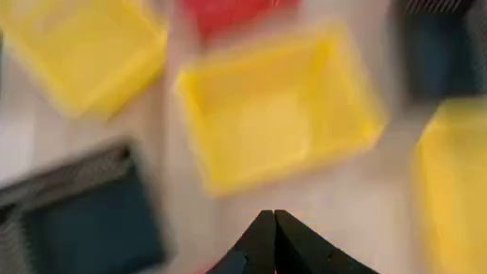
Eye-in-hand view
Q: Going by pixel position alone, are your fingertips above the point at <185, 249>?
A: yes
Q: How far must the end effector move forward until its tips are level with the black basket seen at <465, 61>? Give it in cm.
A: 23.3
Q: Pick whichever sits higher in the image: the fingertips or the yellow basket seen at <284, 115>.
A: the yellow basket seen at <284, 115>
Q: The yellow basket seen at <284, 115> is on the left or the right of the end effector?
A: right
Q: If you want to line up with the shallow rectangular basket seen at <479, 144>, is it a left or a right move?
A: right
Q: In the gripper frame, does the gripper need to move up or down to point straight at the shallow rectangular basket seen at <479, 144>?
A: down
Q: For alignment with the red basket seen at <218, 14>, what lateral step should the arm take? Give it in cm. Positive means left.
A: 3.4
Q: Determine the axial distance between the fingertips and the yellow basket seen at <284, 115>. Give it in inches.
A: 8.2
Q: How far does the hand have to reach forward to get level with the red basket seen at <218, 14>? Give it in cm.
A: 24.1
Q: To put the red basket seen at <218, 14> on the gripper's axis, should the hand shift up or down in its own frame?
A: up
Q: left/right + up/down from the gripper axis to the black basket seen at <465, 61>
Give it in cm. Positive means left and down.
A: [-21.9, -5.3]
